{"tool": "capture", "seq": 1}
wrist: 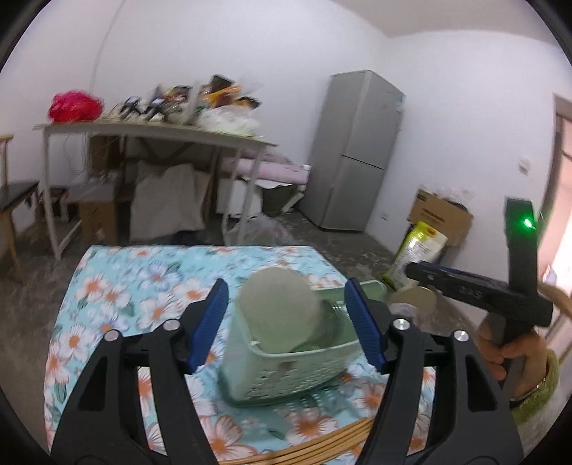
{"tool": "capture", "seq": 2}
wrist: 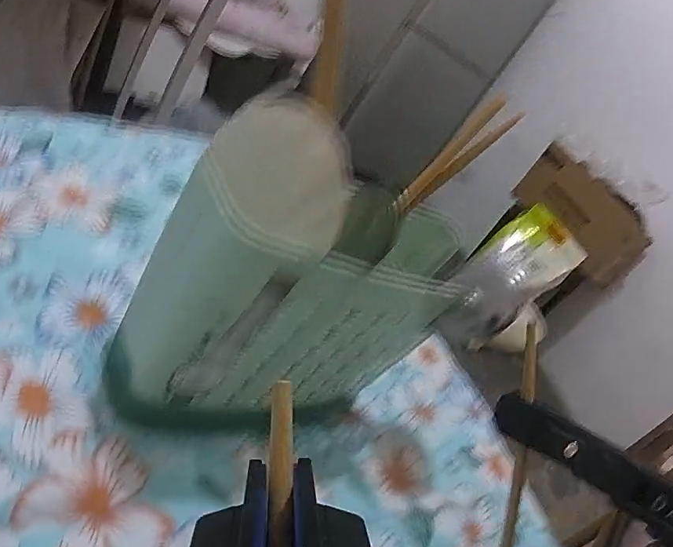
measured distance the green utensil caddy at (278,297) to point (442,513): 8.8 inches
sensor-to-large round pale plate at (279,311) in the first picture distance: 5.4 inches
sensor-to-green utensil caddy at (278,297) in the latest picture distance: 7.6 inches
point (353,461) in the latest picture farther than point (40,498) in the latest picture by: 5.4 inches
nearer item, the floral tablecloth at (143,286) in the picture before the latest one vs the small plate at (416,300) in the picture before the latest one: the small plate
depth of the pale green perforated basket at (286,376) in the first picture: 6.2 inches
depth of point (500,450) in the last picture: 16.1 inches
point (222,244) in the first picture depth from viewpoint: 56.5 inches
